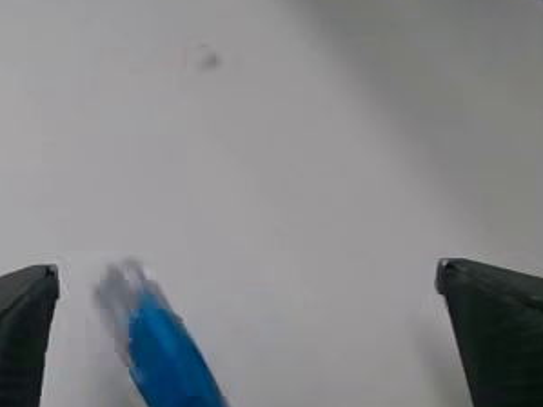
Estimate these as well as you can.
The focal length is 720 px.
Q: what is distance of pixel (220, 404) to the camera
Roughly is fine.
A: Around 5 inches
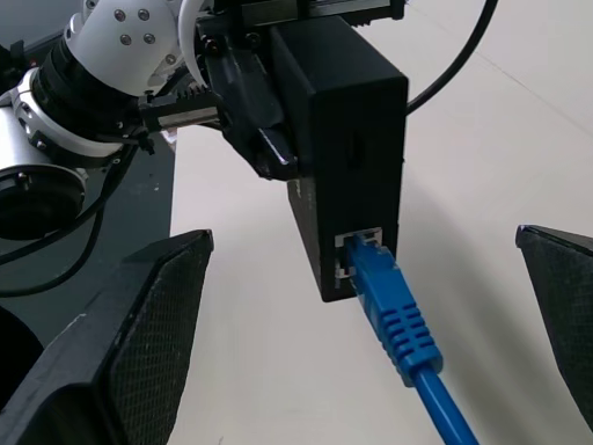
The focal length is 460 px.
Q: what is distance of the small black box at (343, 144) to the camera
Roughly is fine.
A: Around 4 inches
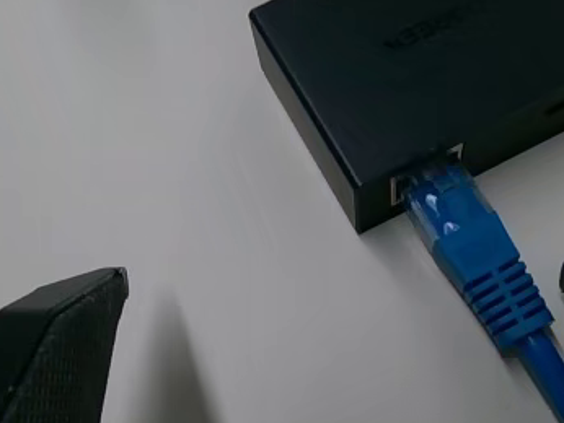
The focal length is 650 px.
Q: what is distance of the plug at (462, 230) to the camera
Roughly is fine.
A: Around 4 inches
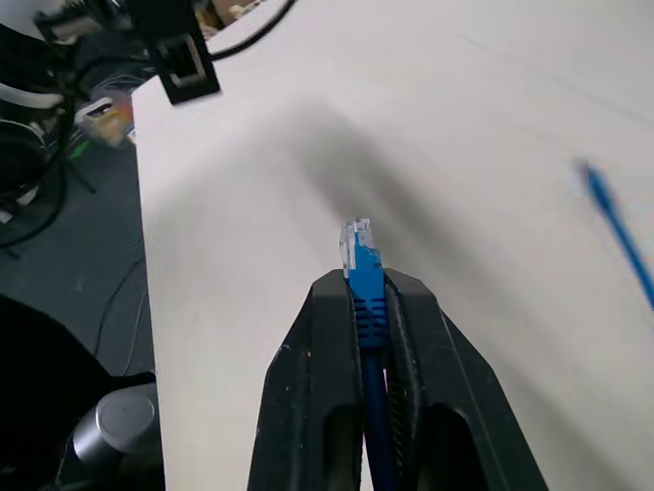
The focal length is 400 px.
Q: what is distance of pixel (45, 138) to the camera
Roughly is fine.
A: Around 12 inches
